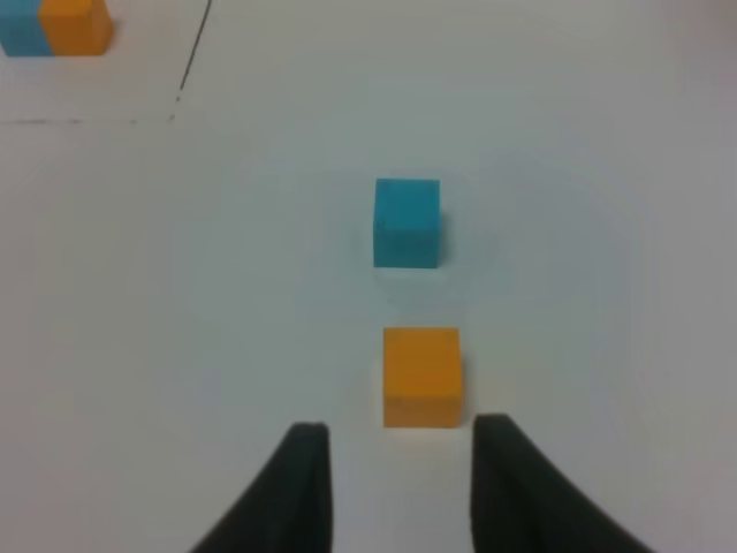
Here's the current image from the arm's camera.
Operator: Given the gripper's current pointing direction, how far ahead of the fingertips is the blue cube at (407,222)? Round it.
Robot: 29 centimetres
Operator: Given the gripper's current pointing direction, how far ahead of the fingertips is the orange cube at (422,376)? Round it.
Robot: 20 centimetres
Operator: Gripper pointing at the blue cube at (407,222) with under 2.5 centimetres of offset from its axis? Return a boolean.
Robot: False
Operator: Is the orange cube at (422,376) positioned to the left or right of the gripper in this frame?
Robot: Right
